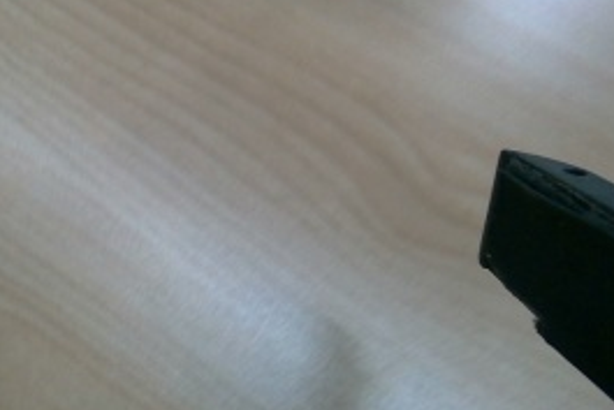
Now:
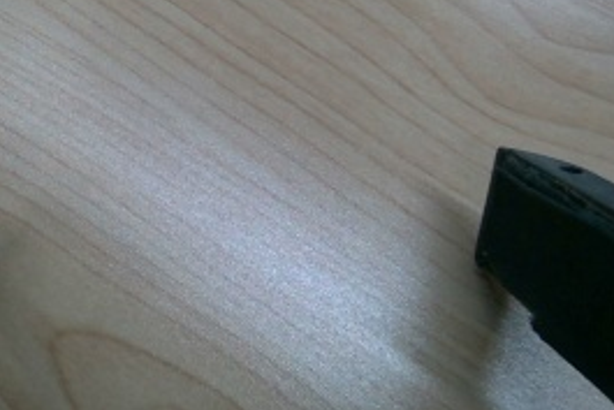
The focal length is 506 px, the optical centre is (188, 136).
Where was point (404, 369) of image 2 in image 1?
out of view
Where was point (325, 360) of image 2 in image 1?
out of view
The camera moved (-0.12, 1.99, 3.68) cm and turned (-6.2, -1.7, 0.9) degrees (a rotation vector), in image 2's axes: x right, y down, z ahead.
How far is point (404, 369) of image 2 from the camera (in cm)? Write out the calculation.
In image 1: out of view, so can't triangulate
Depth ≈ 8.9 cm
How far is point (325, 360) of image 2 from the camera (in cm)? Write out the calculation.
In image 1: out of view, so can't triangulate
Depth ≈ 9.0 cm
